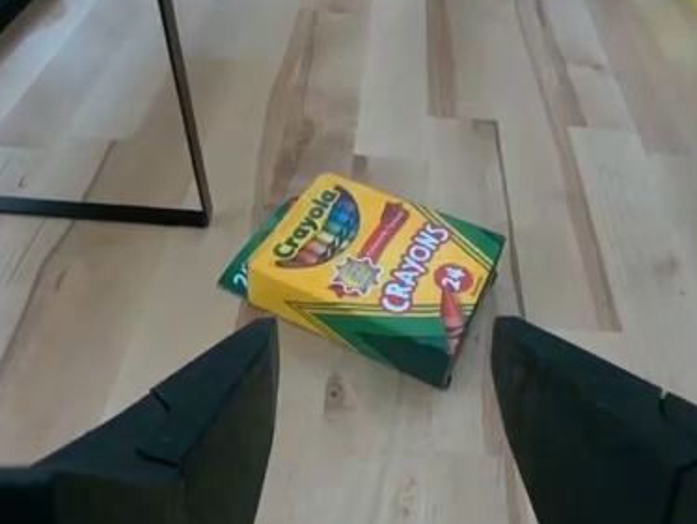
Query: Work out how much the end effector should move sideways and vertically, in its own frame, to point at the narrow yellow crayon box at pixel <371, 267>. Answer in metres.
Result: right by 0.006m / down by 0.049m
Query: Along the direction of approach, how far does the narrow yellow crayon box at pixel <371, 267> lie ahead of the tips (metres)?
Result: approximately 0.147m
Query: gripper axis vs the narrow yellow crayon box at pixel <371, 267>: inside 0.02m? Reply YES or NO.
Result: NO
